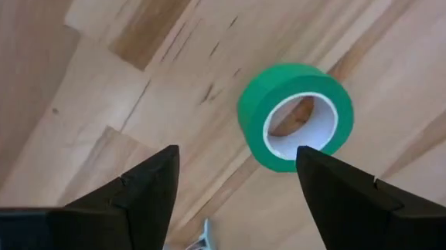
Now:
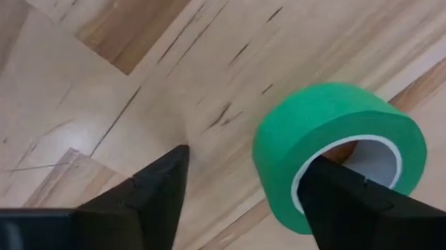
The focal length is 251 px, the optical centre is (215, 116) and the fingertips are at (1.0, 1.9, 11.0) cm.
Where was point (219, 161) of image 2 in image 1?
[211, 128]
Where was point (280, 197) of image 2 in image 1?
[256, 143]
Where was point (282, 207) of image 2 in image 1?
[259, 150]
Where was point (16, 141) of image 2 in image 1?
[73, 124]
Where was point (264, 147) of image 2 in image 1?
[242, 113]
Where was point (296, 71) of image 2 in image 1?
[255, 57]
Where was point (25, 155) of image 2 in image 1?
[79, 133]
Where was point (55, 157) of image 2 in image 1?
[98, 133]
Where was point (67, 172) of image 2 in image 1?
[106, 144]
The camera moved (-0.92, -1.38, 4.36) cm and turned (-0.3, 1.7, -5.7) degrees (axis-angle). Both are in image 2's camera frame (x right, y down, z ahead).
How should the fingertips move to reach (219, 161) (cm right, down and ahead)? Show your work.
Same point in image 1: (211, 128)
Lens distortion: small
Corrected for the turn = (211, 128) rotated by (0.3, -1.7, 5.7) degrees = (202, 126)
Parallax in y = 126 − 161 = -35 px
Pixels from centre = 126 − 116 = 10 px
Depth = (focal length × move down − pixels from centre × move ahead) / parallax = (251 × (-1.38) − 10 × 4.36) / (-35) = (-346.38 − 43.6) / (-35) = -389.98 / (-35) = 11.1 cm
Right of the camera = (x − centre x) × depth / focal length = (219 − 215) × 11.1 / 251 = 0.2 cm
Down from the camera = (y − centre y) × depth / focal length = (161 − 116) × 11.1 / 251 = 2.0 cm
From the fingertips = (right, down, depth) − fingertips = (0.2, 2.0, 11.1) − (1.0, 1.9, 11.0) = (-0.8, 0.1, 0.1) cm
Between the fingers? yes
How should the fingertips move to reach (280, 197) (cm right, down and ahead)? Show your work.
Same point in image 1: (256, 143)
Lens distortion: small
Corrected for the turn = (256, 143) rotated by (0.3, -1.7, 5.7) degrees = (246, 145)
Parallax in y = 145 − 197 = -52 px
Pixels from centre = 145 − 116 = 29 px
Depth = (focal length × move down − pixels from centre × move ahead) / parallax = (251 × (-1.38) − 29 × 4.36) / (-52) = (-346.38 − 126.44) / (-52) = -472.82 / (-52) = 9.1 cm
Right of the camera = (x − centre x) × depth / focal length = (280 − 215) × 9.1 / 251 = 2.4 cm
Down from the camera = (y − centre y) × depth / focal length = (197 − 116) × 9.1 / 251 = 2.9 cm
From the fingertips = (right, down, depth) − fingertips = (2.4, 2.9, 9.1) − (1.0, 1.9, 11.0) = (1.4, 1.0, -1.9) cm
Between the fingers? yes
